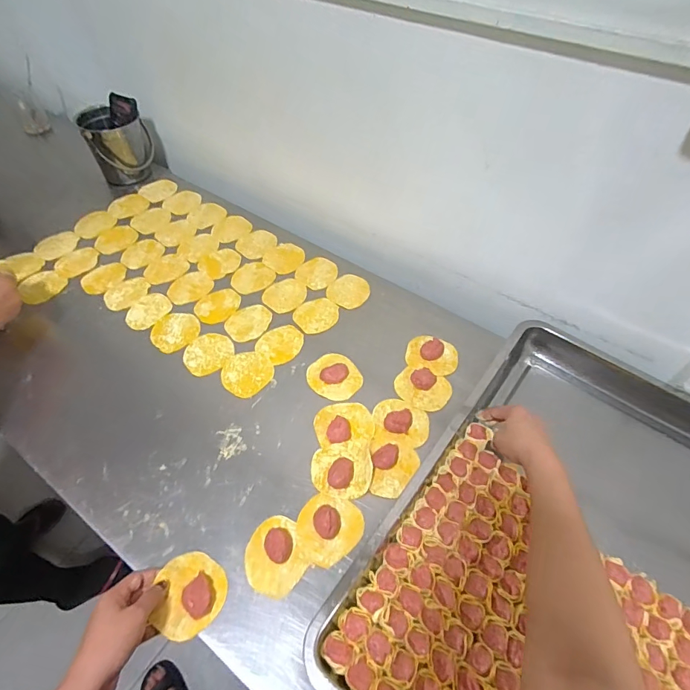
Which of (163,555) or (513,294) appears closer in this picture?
(163,555)

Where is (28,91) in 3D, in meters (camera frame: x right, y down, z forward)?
(-0.767, -0.614, 1.023)

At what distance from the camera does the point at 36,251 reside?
813 millimetres

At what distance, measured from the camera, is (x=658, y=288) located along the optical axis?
0.60 meters

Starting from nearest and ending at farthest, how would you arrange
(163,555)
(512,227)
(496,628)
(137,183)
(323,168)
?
1. (496,628)
2. (163,555)
3. (512,227)
4. (323,168)
5. (137,183)

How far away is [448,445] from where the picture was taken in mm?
572

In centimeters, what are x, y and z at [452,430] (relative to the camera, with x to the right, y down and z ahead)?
(14.6, 11.7, 57.4)

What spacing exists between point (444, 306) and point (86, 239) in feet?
2.40

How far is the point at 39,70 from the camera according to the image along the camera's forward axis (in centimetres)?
101.2

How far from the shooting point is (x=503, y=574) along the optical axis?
48.1cm

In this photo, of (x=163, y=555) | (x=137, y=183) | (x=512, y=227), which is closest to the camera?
(x=163, y=555)

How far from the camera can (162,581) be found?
0.48 meters

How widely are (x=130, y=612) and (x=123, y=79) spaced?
1095 mm

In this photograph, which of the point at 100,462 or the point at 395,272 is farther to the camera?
the point at 395,272

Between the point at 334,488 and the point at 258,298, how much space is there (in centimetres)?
38.1

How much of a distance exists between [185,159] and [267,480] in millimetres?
828

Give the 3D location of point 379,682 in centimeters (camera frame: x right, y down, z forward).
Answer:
(3.4, 33.5, 41.9)

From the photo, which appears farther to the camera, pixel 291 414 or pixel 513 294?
pixel 513 294

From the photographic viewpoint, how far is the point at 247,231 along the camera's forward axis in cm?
88.3

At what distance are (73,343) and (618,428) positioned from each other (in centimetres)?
89.6

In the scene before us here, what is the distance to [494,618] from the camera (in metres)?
0.46

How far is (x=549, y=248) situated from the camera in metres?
0.66

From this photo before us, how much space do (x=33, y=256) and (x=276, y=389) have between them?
0.56 metres
